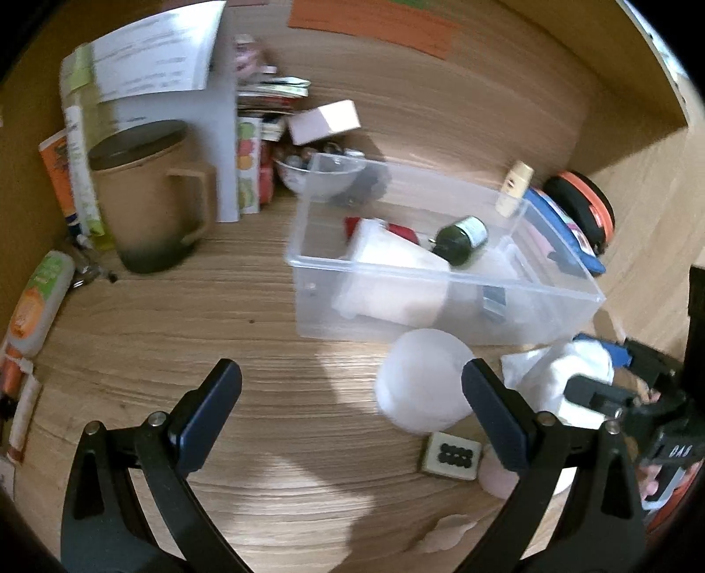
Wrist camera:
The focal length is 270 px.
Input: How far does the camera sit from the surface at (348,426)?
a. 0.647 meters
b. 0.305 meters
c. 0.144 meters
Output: c. 0.144 meters
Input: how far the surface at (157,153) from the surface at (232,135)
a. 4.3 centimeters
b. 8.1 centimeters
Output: b. 8.1 centimeters
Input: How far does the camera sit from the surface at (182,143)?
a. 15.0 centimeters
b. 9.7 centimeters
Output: a. 15.0 centimeters
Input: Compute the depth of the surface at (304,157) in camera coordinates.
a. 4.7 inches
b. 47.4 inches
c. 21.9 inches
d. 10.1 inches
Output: d. 10.1 inches
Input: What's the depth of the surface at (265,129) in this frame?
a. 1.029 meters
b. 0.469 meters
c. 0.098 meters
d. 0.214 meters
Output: d. 0.214 meters
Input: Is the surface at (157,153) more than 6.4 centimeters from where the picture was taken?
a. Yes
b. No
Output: a. Yes
